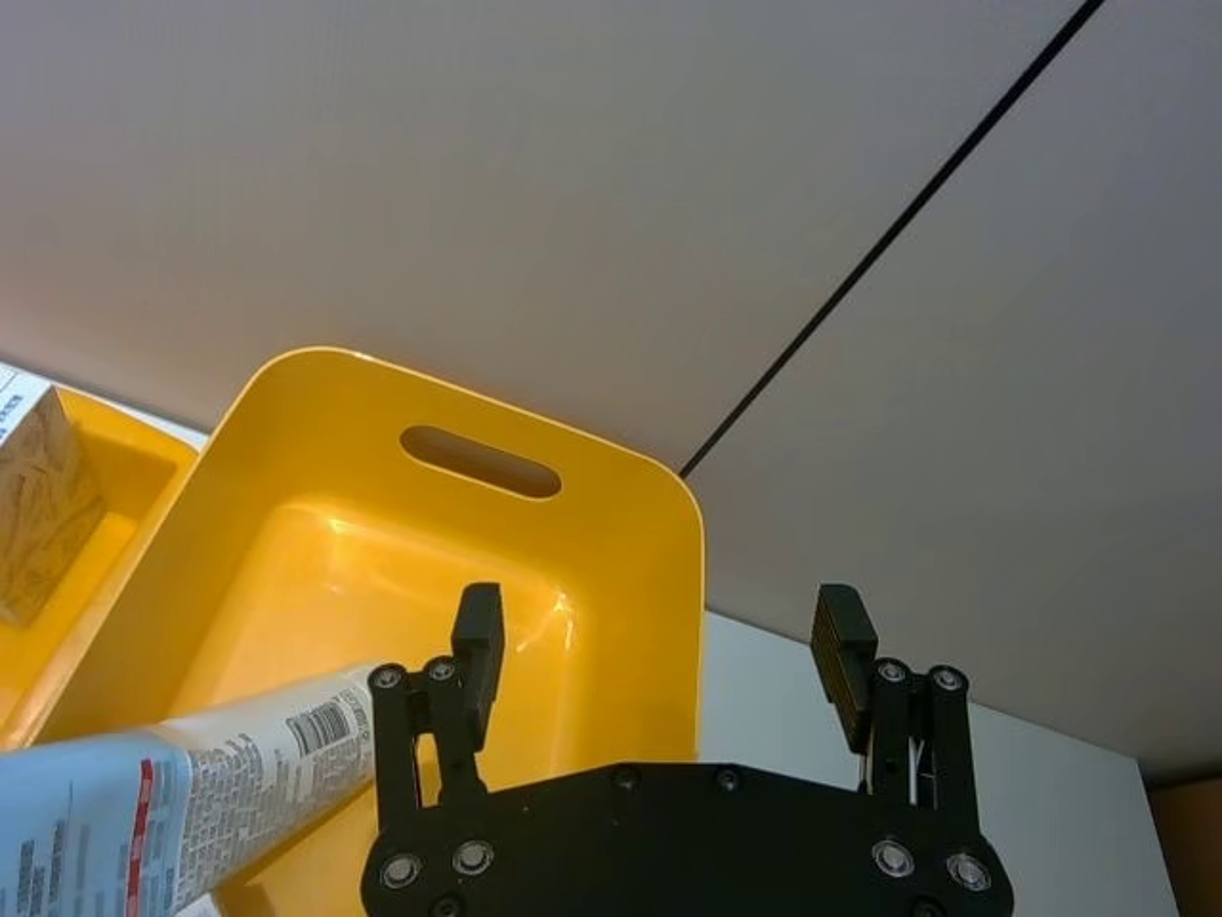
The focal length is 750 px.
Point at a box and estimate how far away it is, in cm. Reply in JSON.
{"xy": [52, 507], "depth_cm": 29.9}
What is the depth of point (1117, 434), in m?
0.297
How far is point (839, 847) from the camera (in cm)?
10.9
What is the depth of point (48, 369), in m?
0.380
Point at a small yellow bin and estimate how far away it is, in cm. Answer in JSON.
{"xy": [358, 488], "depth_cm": 38.7}
